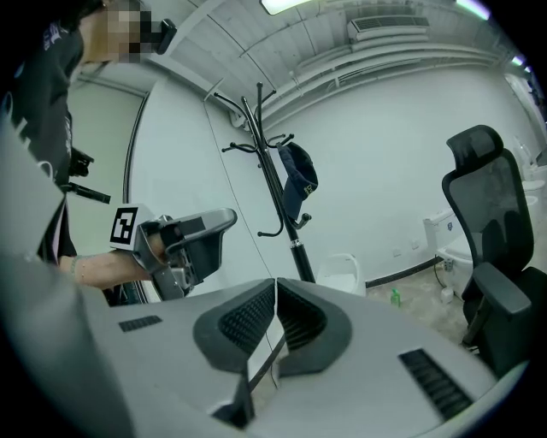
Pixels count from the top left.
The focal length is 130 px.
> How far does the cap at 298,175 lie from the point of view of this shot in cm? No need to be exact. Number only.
40
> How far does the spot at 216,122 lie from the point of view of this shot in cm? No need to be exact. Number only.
122
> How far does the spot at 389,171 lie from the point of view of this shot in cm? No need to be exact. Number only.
113
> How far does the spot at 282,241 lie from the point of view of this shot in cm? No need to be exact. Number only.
153
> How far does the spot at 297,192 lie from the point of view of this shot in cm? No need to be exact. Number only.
41
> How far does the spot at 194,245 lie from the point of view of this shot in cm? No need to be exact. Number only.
17
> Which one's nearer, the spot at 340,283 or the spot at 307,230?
spot at 340,283
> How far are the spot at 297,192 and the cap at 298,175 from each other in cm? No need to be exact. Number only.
5
